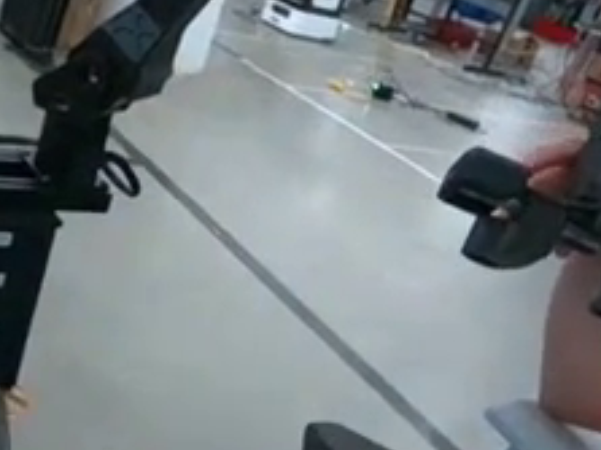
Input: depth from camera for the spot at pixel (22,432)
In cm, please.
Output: 160.6
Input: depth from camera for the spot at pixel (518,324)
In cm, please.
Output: 305.7
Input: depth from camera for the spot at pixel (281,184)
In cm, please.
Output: 353.4
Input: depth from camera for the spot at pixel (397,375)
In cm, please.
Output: 241.3
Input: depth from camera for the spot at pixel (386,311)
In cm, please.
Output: 276.6
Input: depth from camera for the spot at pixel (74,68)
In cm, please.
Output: 67.6
